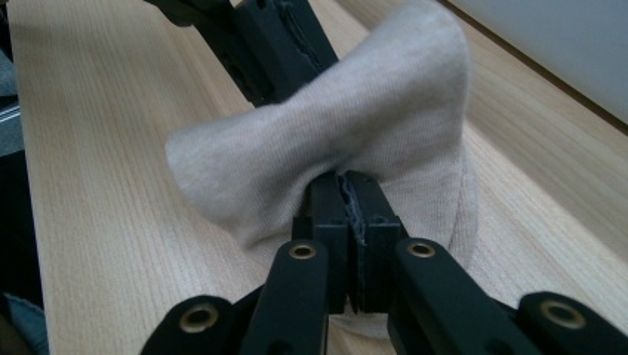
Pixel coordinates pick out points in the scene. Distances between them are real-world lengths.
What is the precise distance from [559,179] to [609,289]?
1.56 inches

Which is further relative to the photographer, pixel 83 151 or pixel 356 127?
pixel 83 151

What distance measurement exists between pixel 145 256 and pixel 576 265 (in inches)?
5.89

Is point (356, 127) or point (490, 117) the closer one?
point (356, 127)

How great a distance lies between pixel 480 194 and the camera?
0.12 m

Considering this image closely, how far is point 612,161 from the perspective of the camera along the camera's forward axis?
0.402 ft

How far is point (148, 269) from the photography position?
11.6 centimetres

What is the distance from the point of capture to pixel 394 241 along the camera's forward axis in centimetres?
6.5

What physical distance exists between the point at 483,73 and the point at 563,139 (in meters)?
0.04

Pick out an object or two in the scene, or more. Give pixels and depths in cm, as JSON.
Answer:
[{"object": "sock", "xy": [348, 117], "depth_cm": 7.5}]

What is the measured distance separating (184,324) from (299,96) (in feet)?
0.18

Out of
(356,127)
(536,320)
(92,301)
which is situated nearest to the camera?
(536,320)

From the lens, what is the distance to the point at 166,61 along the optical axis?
0.17 meters

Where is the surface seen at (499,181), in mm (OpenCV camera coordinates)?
(71, 1, 122)

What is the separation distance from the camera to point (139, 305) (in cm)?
11.0

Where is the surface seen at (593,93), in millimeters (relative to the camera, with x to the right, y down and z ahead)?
(113, -34, 129)

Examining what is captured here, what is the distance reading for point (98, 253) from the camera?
120mm

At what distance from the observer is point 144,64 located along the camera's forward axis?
17.2cm
